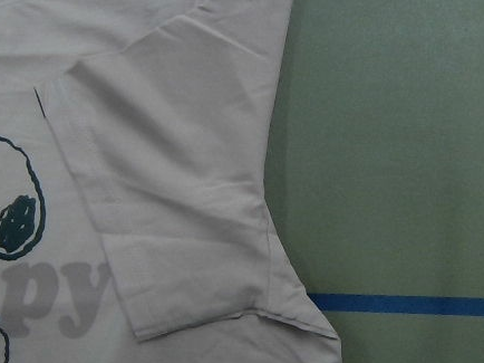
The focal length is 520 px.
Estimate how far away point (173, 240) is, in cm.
30.8
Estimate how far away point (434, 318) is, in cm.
29.1
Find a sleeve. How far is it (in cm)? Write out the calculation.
Location: (160, 122)
Edges: (48, 121), (266, 135)
Size in the image = sqrt((266 - 48)**2 + (135 - 121)**2) = 218 px
Real size ~ 14.0 cm
Depth = focal length * real size / size in the image = 520 * 14.0 / 218 = 33.4 cm
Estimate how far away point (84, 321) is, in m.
0.307
